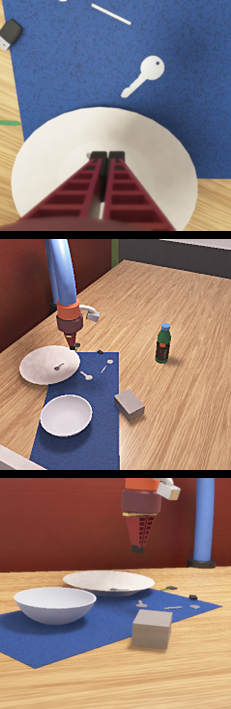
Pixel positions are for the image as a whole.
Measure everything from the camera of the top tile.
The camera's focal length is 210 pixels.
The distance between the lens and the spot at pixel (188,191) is 23.9 cm.
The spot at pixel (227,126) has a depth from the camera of 23.4 cm.
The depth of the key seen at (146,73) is 21.6 cm.
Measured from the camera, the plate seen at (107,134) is 23.4 cm away.
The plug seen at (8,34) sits 20.4 cm from the camera.
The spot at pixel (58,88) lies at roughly 22.8 cm from the camera.
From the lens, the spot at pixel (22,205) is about 25.2 cm away.
